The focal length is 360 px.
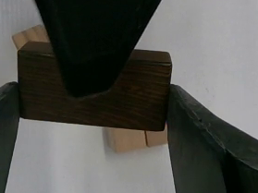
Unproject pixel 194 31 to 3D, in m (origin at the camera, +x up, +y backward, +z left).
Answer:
(0.070, -0.390, -0.070)

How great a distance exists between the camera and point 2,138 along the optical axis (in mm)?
124

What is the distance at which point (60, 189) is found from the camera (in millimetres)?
360

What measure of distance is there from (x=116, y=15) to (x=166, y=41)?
297 mm

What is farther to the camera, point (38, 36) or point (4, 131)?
point (38, 36)

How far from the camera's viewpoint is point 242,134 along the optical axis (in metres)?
0.098

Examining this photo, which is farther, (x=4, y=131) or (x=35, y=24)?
(x=35, y=24)

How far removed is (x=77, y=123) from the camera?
0.148 m

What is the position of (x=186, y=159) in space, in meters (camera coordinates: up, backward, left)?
(-0.018, -0.112, -0.017)

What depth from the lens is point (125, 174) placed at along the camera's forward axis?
0.379 metres

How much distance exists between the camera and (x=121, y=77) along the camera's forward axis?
0.454ft

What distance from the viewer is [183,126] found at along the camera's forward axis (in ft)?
0.378

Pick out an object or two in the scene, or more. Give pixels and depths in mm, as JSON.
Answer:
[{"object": "dark brown wood block", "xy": [137, 96], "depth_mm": 141}]

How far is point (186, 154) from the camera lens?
112 mm

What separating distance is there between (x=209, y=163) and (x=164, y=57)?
0.062m

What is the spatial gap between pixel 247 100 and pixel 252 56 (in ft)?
0.160

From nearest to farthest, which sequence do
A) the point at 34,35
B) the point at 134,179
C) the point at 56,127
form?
the point at 34,35
the point at 56,127
the point at 134,179
